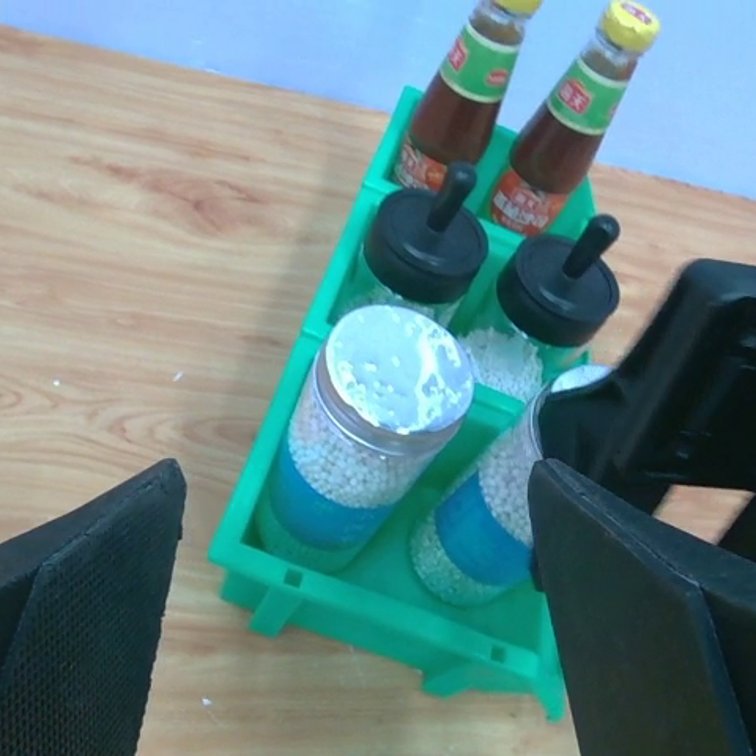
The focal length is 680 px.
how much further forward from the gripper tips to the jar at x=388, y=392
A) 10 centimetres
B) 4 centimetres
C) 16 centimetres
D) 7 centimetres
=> D
